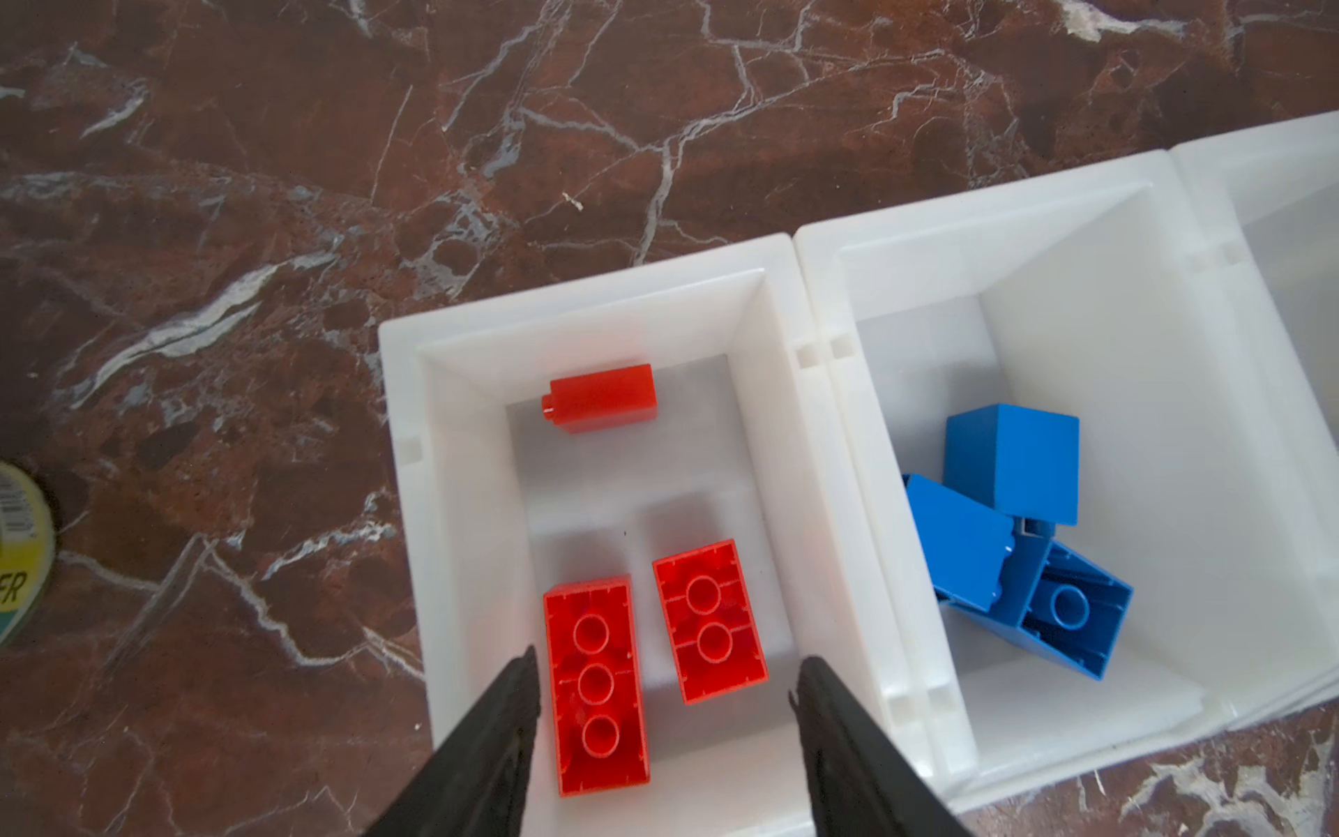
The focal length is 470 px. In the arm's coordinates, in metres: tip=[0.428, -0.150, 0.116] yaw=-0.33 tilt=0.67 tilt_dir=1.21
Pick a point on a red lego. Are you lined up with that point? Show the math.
Red lego: at (699, 579)
Where the gripper would land, going straight down: (657, 610)
Gap right in the image ≈ 0.015 m
Gap up in the image ≈ 0.011 m
Image right, in the arm's axes = (cos(yaw), sin(yaw)) = (cos(-0.33), sin(-0.33)) = (0.946, -0.324)
Image up, in the arm's axes = (-sin(yaw), cos(yaw)) = (0.324, 0.946)
Move = gap right × image right + gap up × image up = 0.015 × (0.946, -0.324) + 0.011 × (0.324, 0.946) = (0.018, 0.006) m
Goal = tip + move = (0.428, -0.150) + (0.018, 0.006) = (0.446, -0.144) m
Length of the move = √(0.018² + 0.006²) = 0.019 m
Lined up (within 0.02 m)? 0.019 < 0.02, so yes
